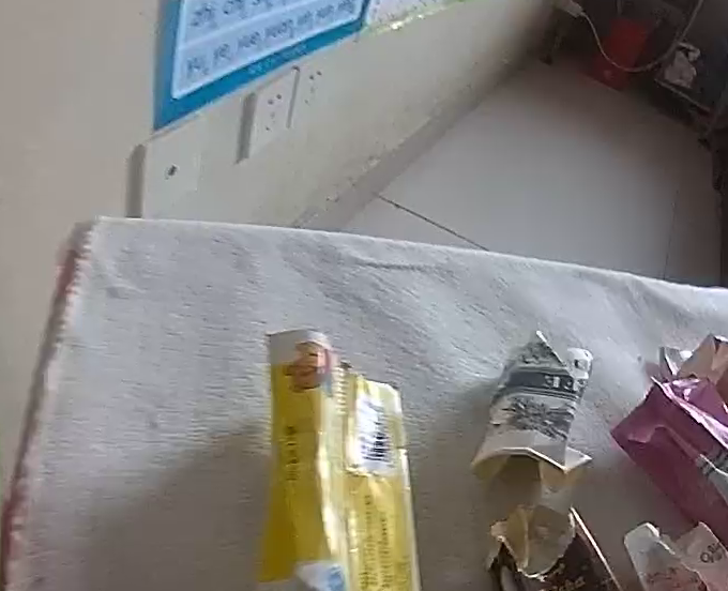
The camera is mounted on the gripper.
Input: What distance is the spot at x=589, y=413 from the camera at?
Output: 34.4 cm
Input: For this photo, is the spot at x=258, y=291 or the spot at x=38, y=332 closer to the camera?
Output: the spot at x=258, y=291
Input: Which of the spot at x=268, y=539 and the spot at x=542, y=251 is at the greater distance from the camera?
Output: the spot at x=542, y=251
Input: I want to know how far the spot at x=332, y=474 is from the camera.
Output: 22.0 cm
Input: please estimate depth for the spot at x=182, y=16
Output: 50.6 cm
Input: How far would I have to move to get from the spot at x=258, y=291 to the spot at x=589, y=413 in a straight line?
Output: 19.2 cm
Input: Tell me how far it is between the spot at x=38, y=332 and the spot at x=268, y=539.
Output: 39.4 cm
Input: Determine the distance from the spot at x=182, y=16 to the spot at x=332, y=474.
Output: 43.9 cm
